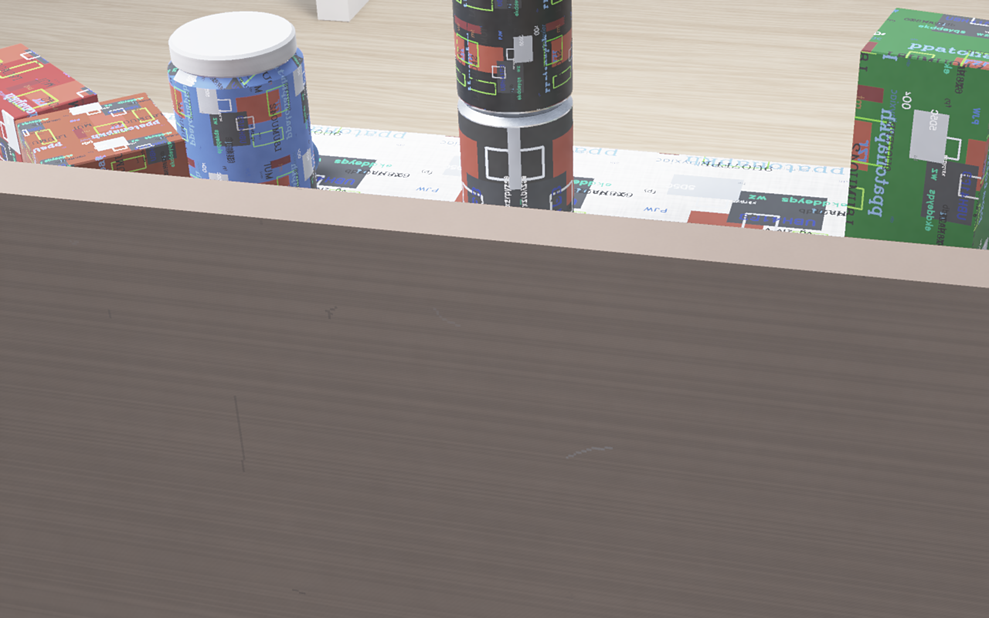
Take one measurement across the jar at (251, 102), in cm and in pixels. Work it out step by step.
Actual span ≈ 8.5 cm
Edges: (174, 111), (307, 97)
Apparent span = sqrt((307 - 174)^2 + (111 - 97)^2) = 134 px
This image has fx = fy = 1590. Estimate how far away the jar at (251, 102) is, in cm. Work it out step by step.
Distance from the camera = focal length * actual span / apparent span = 1590 * 8.5 / 134 = 100.9 cm
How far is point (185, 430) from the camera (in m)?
0.498
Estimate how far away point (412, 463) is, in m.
0.481
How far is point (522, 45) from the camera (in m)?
0.961
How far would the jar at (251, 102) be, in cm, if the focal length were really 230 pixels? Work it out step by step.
Distance from the camera = focal length * actual span / apparent span = 230 * 8.5 / 134 = 14.6 cm
